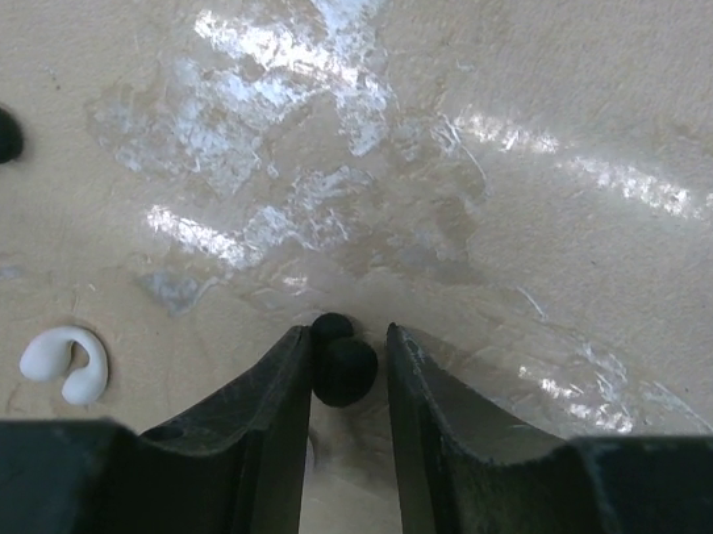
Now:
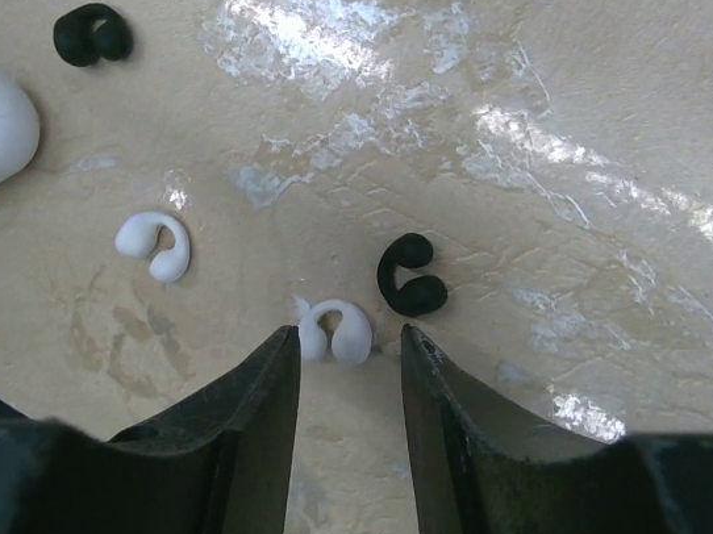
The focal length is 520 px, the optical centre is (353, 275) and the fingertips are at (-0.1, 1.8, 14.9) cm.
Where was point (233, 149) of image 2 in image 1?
[143, 251]
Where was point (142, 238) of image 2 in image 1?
[51, 360]
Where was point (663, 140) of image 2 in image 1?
[620, 217]
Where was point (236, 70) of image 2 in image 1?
[136, 164]
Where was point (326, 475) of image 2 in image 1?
out of view
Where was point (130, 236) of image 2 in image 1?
[36, 359]
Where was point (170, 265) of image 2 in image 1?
[85, 386]
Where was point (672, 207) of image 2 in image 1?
[638, 292]
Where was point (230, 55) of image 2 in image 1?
[129, 149]
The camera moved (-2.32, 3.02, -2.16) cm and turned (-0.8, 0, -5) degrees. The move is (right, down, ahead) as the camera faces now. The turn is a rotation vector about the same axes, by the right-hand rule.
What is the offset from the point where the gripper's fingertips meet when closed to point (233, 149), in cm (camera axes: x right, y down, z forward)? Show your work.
Match in image 1: (143, 251)
Lens distortion: small
Corrected for the turn = (143, 251) rotated by (0.8, 0, 5) degrees = (146, 225)
Shift in x = 146 - 233 = -87 px
Pixels from centre = 146 - 353 = -207 px
Depth = (focal length * move right - pixels from centre * move ahead) / shift = (520 * (-2.32) - (-207) * (-2.16)) / (-87) = (-1206.4 - 447.12) / (-87) = -1653.52 / (-87) = 19.0 cm
Right of the camera = (x - centre x) * depth / focal length = (233 - 353) * 19.0 / 520 = -4.4 cm
Down from the camera = (y - centre y) * depth / focal length = (149 - 275) * 19.0 / 520 = -4.6 cm
Offset = (right, down, depth) - fingertips = (-4.4, -4.6, 19.0) - (-0.1, 1.8, 14.9) = (-4.3, -6.4, 4.1) cm
Would the fingertips close on that exact spot? no
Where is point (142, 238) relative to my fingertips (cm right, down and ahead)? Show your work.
Match in image 1: (51, 360)
Lens distortion: small
Corrected for the turn = (51, 360) rotated by (0.8, 0, 5) degrees = (46, 326)
Shift in x = 46 - 142 = -96 px
Pixels from centre = 46 - 353 = -307 px
Depth = (focal length * move right - pixels from centre * move ahead) / shift = (520 * (-2.32) - (-307) * (-2.16)) / (-96) = (-1206.4 - 663.12) / (-96) = -1869.52 / (-96) = 19.5 cm
Right of the camera = (x - centre x) * depth / focal length = (142 - 353) * 19.5 / 520 = -7.9 cm
Down from the camera = (y - centre y) * depth / focal length = (238 - 275) * 19.5 / 520 = -1.4 cm
Offset = (right, down, depth) - fingertips = (-7.9, -1.4, 19.5) - (-0.1, 1.8, 14.9) = (-7.8, -3.2, 4.6) cm
Would the fingertips close on that exact spot? no
